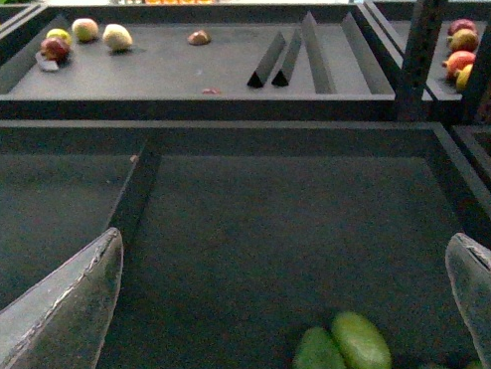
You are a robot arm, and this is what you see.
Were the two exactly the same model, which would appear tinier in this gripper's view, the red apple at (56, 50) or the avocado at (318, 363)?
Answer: the red apple
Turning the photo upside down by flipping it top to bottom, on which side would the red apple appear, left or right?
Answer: left
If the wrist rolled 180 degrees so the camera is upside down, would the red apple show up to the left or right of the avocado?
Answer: right
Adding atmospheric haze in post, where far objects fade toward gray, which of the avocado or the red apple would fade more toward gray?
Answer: the red apple
